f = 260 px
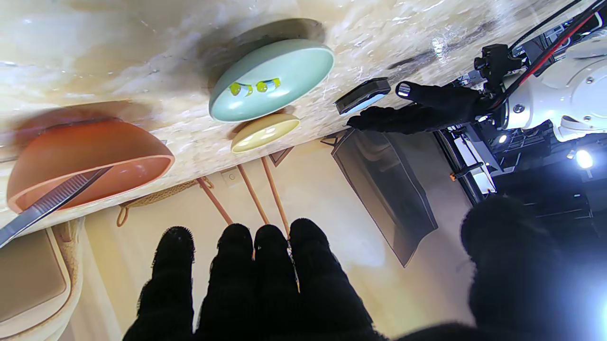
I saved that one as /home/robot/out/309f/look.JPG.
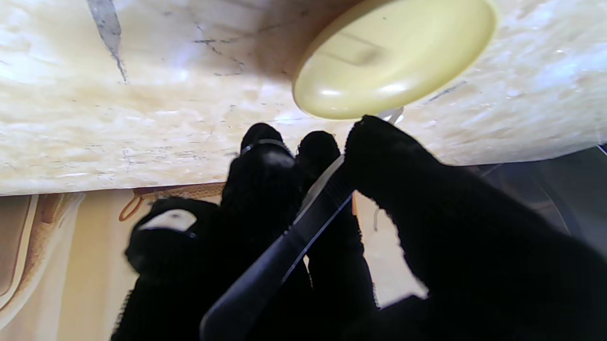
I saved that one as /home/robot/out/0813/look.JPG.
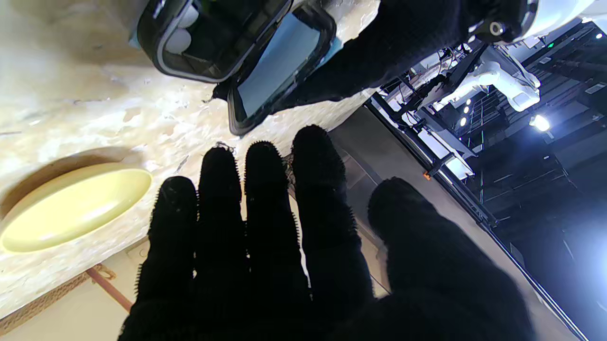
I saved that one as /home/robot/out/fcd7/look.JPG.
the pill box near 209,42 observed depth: 14cm
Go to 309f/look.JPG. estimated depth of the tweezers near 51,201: 16cm
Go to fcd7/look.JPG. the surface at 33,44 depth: 10cm
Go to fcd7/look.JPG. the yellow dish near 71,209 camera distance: 19cm
